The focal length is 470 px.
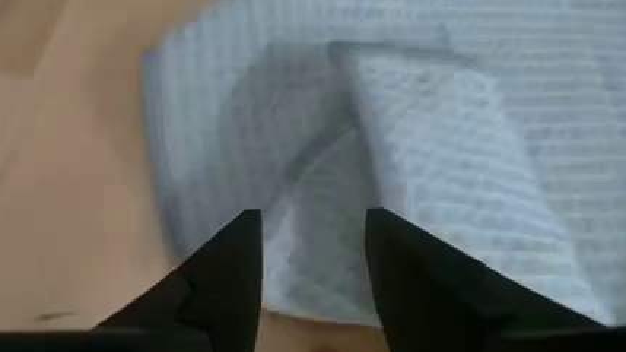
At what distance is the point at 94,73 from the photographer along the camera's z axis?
17.0 centimetres

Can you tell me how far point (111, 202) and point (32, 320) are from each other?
0.041m

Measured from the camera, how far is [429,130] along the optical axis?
152 millimetres

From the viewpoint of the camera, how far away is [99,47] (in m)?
0.176

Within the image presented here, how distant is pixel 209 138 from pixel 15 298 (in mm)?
75

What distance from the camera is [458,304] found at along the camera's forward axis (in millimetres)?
67

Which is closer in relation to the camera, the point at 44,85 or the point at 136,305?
the point at 136,305

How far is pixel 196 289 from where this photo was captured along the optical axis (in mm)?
67

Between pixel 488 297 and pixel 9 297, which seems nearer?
pixel 488 297

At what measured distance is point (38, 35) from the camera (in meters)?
0.172

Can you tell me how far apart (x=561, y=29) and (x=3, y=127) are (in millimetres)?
218

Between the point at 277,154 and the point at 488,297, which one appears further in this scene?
the point at 277,154

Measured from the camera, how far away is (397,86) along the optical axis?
6.12 inches

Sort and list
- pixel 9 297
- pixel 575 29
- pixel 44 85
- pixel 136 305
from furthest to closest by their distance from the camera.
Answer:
pixel 575 29
pixel 44 85
pixel 9 297
pixel 136 305

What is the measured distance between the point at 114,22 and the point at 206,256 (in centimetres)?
14.2

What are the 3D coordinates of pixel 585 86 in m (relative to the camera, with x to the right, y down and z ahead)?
(0.107, -0.036, 0.193)

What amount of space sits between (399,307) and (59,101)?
140mm

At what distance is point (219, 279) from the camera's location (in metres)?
0.070

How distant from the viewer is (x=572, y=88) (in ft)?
0.629

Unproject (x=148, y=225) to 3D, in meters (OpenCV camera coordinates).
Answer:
(-0.053, 0.016, 0.150)

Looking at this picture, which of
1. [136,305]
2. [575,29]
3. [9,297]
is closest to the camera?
[136,305]

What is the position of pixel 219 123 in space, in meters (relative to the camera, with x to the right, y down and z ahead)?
(-0.032, -0.018, 0.159)
